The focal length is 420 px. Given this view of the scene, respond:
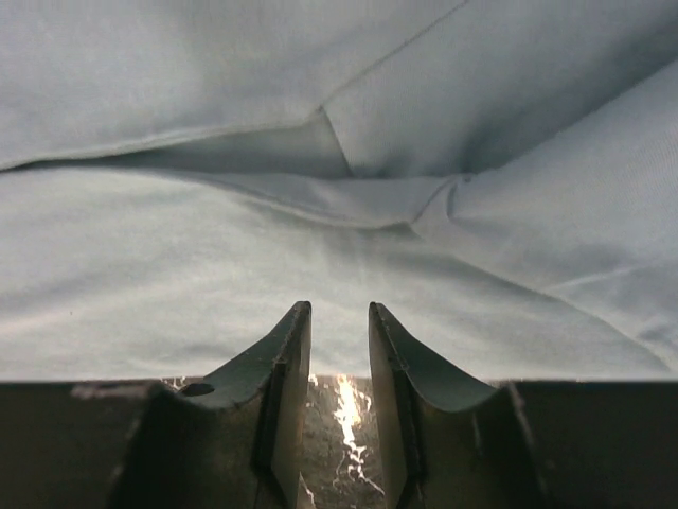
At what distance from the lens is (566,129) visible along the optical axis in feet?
0.432

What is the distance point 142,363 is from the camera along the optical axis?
9.15 inches

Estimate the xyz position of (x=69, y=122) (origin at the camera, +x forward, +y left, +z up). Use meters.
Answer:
(0.148, 0.099, 0.049)

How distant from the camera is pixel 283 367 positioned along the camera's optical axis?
3.49 inches

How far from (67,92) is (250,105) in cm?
6.5

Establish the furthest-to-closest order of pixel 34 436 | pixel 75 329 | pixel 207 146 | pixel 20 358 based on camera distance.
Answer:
1. pixel 20 358
2. pixel 75 329
3. pixel 207 146
4. pixel 34 436

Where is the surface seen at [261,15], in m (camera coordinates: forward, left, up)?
(0.122, 0.024, 0.072)

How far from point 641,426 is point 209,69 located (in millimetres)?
141

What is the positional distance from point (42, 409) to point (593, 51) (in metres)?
0.148

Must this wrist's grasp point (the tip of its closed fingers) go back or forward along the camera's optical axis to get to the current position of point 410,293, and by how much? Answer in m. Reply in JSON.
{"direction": "forward", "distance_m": 0.027}

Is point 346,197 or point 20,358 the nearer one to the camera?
point 346,197

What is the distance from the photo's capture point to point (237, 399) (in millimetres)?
68

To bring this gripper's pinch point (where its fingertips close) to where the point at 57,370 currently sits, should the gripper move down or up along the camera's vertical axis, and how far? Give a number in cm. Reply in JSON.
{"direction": "down", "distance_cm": 4.8}

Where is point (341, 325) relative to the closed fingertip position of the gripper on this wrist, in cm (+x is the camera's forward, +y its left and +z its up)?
(4.6, -0.1, -1.2)

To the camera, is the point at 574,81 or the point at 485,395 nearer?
the point at 485,395

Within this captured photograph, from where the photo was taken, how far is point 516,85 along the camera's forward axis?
125 millimetres

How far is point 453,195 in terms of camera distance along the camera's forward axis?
0.470 feet

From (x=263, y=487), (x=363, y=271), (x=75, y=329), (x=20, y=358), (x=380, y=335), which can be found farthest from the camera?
(x=20, y=358)

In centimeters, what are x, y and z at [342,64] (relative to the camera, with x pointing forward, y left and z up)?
(12.7, 0.0, 6.0)

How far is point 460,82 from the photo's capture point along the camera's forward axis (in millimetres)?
126

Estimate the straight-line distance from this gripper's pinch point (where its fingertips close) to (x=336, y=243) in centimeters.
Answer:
3.1

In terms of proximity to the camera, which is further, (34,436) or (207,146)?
(207,146)

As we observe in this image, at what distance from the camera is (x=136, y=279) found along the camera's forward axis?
194mm

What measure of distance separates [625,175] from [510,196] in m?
0.037

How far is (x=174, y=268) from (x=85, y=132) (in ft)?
0.214

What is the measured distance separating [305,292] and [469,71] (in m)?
0.108

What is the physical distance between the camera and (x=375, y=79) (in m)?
0.128
